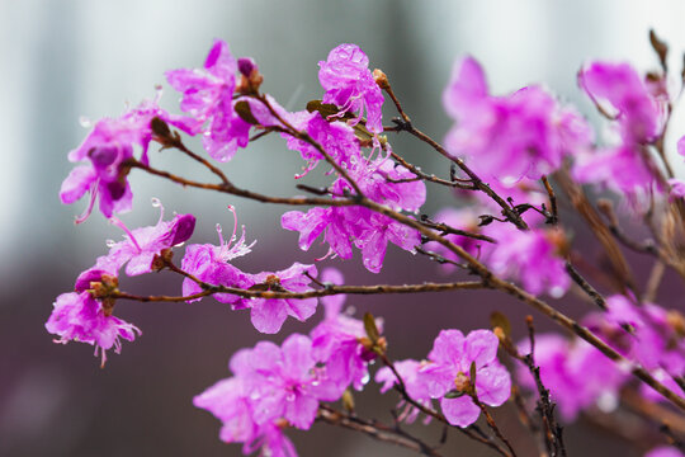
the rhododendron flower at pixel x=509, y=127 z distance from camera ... 31.6 centimetres
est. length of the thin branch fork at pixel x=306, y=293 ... 13.5 centimetres
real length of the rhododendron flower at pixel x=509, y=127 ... 4.7 centimetres
